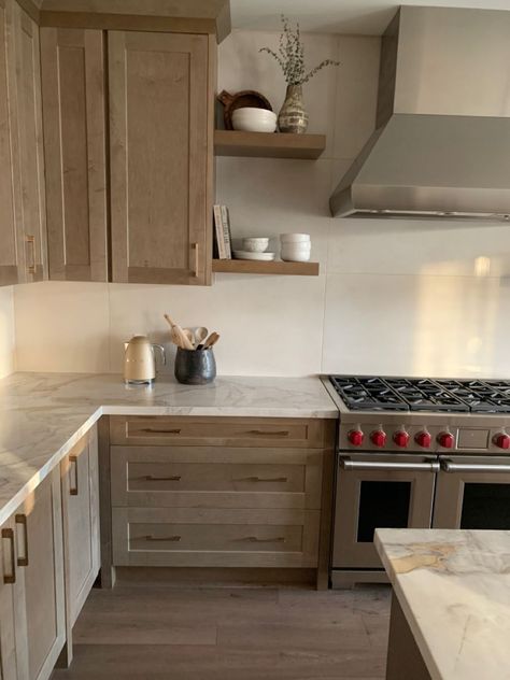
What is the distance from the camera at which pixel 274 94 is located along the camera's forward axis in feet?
8.02

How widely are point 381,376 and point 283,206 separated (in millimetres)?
1016

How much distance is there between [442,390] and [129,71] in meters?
1.98

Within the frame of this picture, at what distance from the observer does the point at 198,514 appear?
2211 millimetres

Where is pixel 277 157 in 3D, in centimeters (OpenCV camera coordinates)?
(11, -89, 247)

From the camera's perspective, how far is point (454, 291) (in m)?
2.61

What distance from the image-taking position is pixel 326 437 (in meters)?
2.18

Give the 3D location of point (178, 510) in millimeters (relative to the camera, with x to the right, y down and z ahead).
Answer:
(-335, 742, 2205)

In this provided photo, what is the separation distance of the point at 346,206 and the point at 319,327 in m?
0.70

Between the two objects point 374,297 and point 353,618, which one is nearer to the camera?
point 353,618

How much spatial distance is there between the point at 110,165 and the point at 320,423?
4.64 ft

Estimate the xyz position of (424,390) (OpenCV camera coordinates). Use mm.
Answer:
(817, 241, 2445)

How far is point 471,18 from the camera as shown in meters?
2.12

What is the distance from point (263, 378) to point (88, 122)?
1.43 m

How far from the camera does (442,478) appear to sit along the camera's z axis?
7.06 ft

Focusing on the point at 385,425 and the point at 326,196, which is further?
the point at 326,196

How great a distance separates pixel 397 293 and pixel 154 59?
5.10ft

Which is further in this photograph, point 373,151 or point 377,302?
point 377,302

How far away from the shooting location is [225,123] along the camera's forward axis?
2367mm

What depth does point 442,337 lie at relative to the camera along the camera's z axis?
264cm

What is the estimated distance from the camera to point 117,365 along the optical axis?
2.64 m
